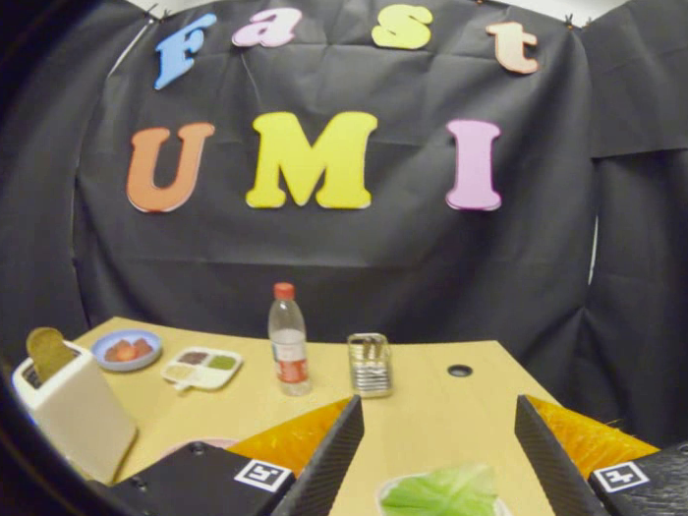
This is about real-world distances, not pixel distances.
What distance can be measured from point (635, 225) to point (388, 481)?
34.87 inches

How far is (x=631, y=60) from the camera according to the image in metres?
0.467

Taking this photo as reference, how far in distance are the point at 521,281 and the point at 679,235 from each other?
0.494 metres

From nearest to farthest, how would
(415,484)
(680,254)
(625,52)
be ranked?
(415,484) → (680,254) → (625,52)

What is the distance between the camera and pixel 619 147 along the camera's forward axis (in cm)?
60.1

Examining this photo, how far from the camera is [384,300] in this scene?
871 millimetres

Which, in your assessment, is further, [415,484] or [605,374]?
[605,374]

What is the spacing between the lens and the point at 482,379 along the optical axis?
0.556 meters

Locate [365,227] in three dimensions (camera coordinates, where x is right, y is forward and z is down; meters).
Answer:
(0.055, 0.856, -0.094)

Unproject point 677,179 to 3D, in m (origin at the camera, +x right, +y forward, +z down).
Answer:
(0.773, 0.413, -0.238)

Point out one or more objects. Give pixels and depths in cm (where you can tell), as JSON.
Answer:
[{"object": "bread", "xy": [48, 351]}, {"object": "leafy greens", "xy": [441, 504]}, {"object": "metal holder", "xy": [369, 363], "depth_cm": 53.8}, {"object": "bottle", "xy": [287, 338], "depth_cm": 51.1}, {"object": "toaster", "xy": [77, 410]}]

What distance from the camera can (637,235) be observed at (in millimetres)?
562

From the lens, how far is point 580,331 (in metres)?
0.753

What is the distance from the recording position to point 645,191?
528mm

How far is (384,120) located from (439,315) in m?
0.667

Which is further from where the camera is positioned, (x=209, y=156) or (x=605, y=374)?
(x=209, y=156)

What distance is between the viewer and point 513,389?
49.7cm

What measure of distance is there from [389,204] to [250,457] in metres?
0.813
